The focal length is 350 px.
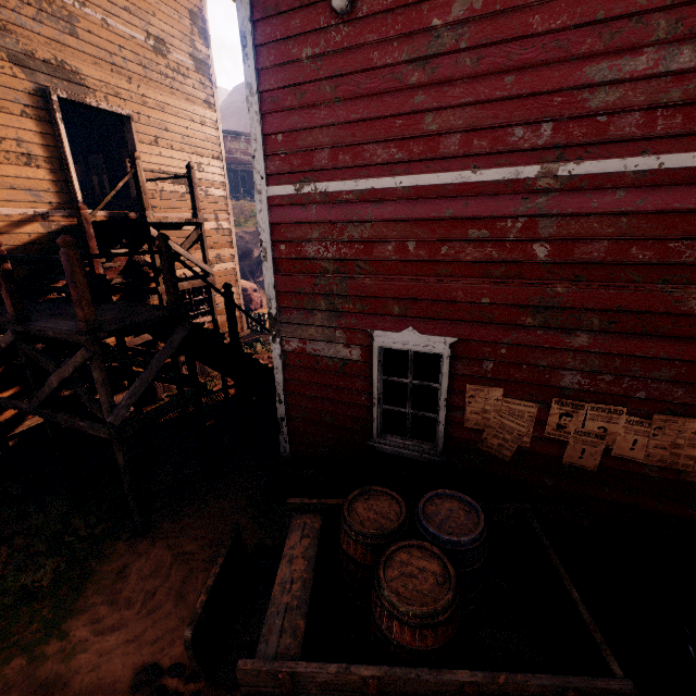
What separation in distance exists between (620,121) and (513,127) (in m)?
0.81

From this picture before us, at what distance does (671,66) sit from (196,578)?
24.3 feet

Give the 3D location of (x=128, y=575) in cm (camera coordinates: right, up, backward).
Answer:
(-309, -322, -491)

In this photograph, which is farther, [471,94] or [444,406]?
[444,406]

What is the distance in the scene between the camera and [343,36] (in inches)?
137

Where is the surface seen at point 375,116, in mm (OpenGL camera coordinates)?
(286, 2383, -3588)

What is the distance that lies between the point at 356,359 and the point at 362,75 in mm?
3096

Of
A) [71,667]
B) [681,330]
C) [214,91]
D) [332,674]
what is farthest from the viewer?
[214,91]

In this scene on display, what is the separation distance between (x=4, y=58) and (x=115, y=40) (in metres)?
2.57

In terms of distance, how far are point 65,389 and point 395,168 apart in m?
8.39

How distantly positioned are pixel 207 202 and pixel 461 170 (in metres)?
9.58

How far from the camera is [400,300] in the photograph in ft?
13.5

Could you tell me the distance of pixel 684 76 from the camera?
267 centimetres

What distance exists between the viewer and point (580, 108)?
2949mm

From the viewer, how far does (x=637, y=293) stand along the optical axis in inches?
125

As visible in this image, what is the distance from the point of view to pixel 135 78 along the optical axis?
8391 millimetres

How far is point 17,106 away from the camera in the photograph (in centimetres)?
648

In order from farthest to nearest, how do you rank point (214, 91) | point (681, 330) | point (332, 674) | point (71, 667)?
point (214, 91), point (71, 667), point (681, 330), point (332, 674)

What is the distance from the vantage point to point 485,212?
3465mm

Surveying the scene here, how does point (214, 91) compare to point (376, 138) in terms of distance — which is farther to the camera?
point (214, 91)

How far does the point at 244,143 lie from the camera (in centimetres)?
3900

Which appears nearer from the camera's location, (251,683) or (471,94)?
(251,683)

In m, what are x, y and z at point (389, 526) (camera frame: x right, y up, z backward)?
(0.38, -1.64, -3.19)
